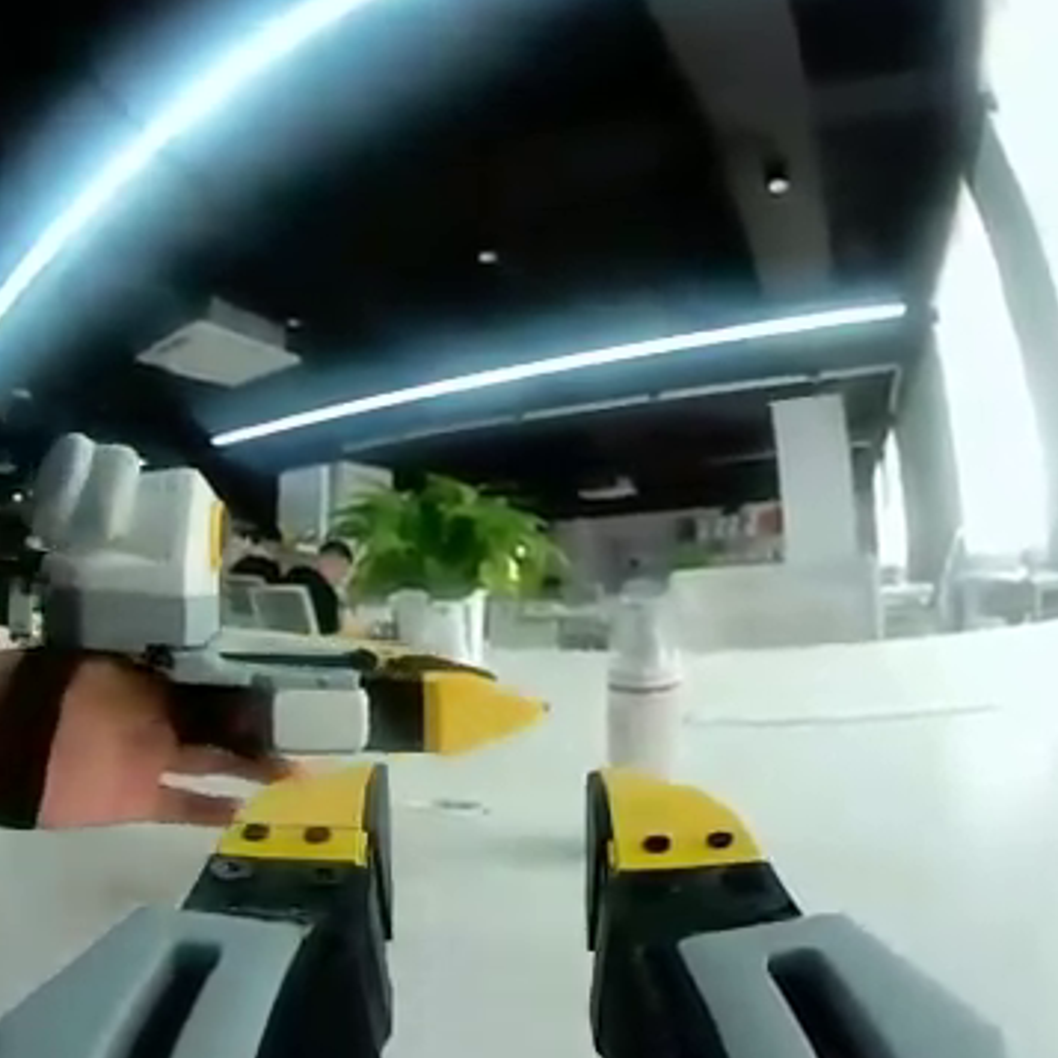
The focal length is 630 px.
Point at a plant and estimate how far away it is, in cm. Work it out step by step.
Pixel: (446, 540)
Edges: (342, 536), (549, 536)
Apparent span = 549 − 342 = 207 px
True span ≈ 33.3 cm
Distance = focal length × true span / apparent span = 630 × 33.3 / 207 = 101.3 cm
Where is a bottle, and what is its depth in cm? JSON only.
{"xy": [644, 653], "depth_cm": 27.3}
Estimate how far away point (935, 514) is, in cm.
404.0
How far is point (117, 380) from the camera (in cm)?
430.3
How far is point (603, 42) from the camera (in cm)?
203.0
